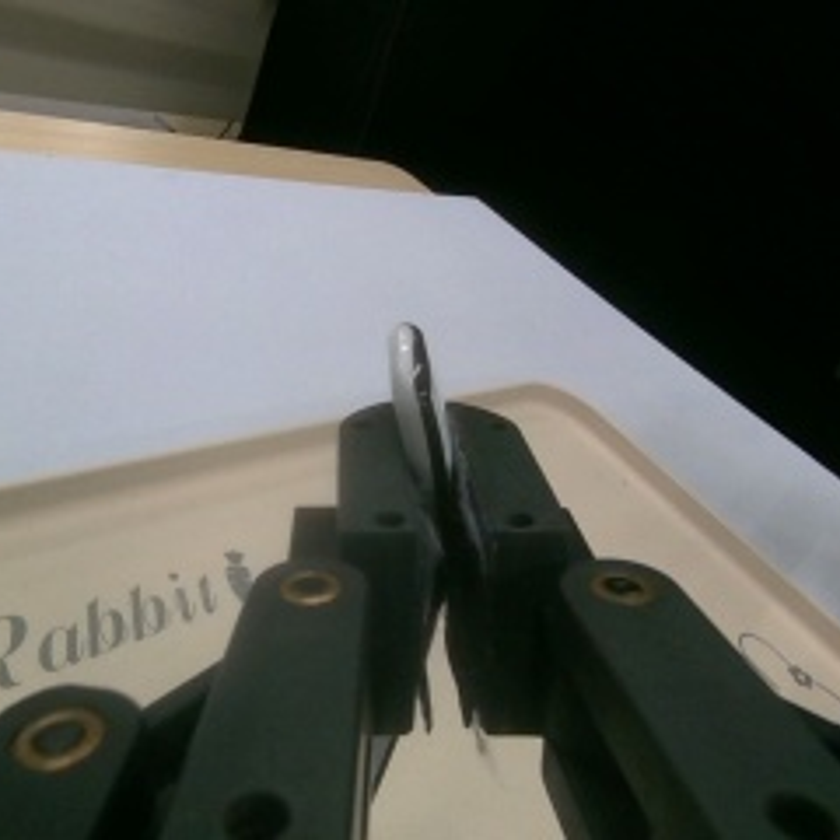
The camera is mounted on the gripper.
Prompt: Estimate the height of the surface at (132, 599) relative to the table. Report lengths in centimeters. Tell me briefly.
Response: Its height is 0.0 cm.

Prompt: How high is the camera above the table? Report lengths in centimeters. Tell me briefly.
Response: The camera is at 18.6 cm.

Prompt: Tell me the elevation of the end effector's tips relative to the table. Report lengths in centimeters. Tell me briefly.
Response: I'd estimate 12.2 cm.

